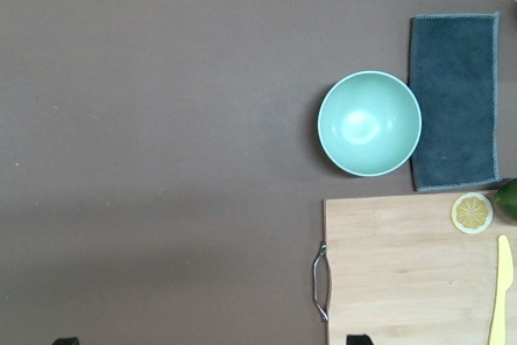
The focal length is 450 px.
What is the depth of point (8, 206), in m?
0.619
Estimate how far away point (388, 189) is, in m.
0.628
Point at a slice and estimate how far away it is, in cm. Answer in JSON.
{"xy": [471, 209], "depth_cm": 61.9}
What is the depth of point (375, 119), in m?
0.607
